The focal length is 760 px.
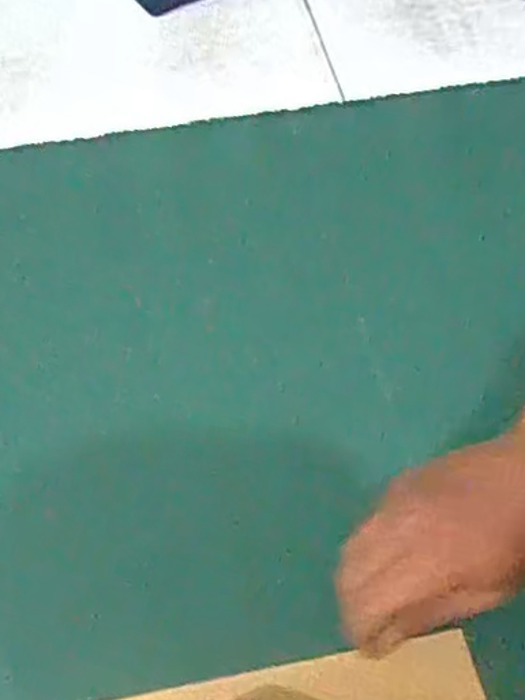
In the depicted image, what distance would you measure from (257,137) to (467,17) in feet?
0.776

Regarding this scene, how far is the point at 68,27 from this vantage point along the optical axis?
2.377ft

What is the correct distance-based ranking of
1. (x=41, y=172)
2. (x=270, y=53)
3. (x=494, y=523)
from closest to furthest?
(x=494, y=523) → (x=41, y=172) → (x=270, y=53)

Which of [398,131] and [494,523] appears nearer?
[494,523]

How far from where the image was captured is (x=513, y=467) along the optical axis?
1.256 feet

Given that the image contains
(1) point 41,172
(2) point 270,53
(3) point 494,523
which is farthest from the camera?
(2) point 270,53

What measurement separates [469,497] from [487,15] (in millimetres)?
523

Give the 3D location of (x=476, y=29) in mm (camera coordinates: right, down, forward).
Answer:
(189, -282, 735)

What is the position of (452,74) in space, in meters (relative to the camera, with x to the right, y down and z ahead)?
(0.175, -0.253, 0.759)

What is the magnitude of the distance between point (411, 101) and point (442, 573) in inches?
17.14

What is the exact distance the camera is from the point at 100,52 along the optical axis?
71.8 cm

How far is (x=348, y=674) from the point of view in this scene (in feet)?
1.396

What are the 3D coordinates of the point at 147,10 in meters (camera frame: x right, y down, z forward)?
(-0.104, -0.297, 0.704)

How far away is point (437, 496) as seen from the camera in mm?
383

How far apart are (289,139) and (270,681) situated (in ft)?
1.439

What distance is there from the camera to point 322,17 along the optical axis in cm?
73.1

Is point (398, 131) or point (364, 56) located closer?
point (398, 131)

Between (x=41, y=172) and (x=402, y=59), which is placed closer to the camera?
(x=41, y=172)

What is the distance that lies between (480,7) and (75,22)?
14.49 inches

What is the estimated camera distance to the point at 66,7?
0.732 m

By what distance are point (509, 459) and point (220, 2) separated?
1.689 ft

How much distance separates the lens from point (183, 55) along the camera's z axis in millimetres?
718

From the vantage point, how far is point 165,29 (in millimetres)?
707
